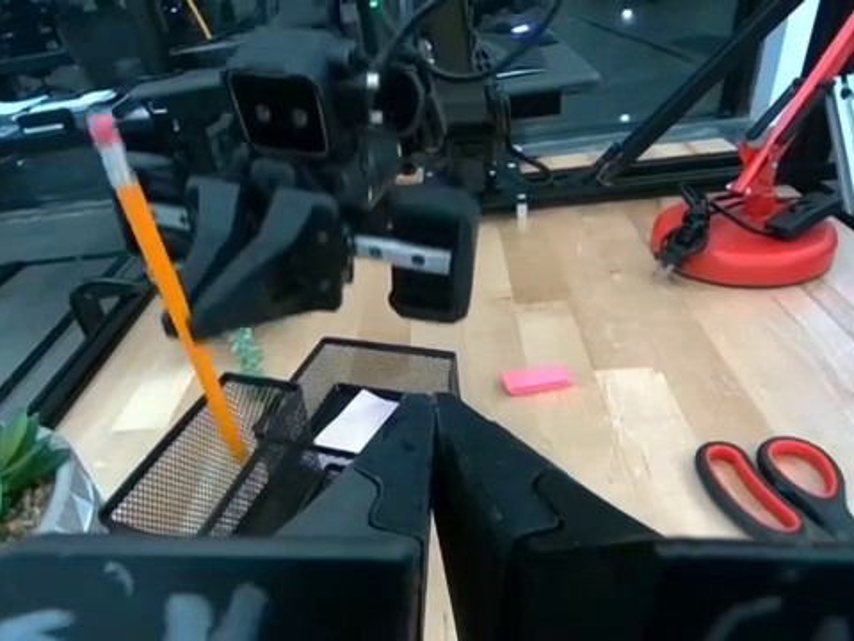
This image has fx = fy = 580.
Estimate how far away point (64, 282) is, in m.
2.60
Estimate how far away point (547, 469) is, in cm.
7.4
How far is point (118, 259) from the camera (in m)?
2.73
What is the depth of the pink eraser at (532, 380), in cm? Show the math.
Real size ≈ 4.8 cm
Edges: (505, 384), (570, 375)
Size in the image = √((570 - 505)² + (384 - 375)²) = 66 px
Depth = focal length · real size / size in the image = 580 · 4.8 / 66 = 42.2 cm
